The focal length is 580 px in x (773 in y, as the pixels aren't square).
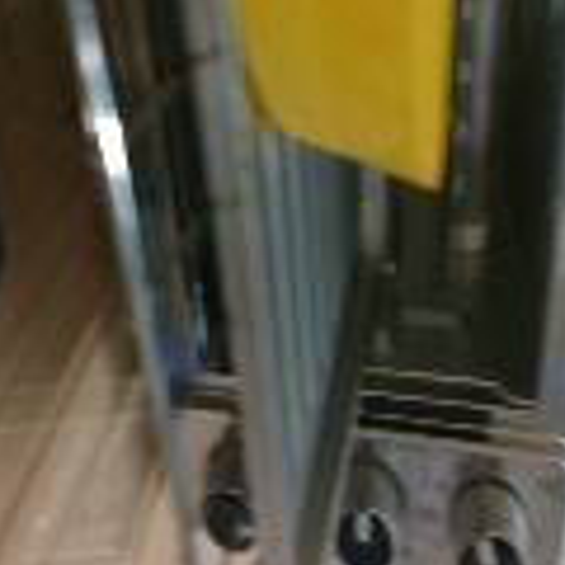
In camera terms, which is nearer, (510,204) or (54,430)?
(54,430)

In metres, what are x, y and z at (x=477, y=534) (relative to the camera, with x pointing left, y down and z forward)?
(-0.090, 0.087, 0.271)

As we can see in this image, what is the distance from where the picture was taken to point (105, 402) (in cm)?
26.7

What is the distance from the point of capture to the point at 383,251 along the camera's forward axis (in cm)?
34.1

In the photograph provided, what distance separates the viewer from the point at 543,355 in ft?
0.85

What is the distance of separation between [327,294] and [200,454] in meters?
0.10

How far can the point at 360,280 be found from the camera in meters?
0.32

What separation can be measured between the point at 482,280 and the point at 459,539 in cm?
10.9

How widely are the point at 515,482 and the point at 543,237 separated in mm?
88

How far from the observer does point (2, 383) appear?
0.20 metres

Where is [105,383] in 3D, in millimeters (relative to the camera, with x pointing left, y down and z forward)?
(81, 35, 267)

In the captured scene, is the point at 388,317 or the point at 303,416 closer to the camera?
the point at 303,416

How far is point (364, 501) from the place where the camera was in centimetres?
28.5

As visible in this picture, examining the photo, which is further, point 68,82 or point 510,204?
point 510,204

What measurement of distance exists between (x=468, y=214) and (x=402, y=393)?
0.350 ft

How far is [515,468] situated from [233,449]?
5.43 inches

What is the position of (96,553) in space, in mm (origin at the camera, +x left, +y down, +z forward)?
(83, 90, 262)

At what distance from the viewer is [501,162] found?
1.110 ft

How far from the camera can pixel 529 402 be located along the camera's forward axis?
0.889 ft

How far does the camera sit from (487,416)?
277mm

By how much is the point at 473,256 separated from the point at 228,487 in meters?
0.17
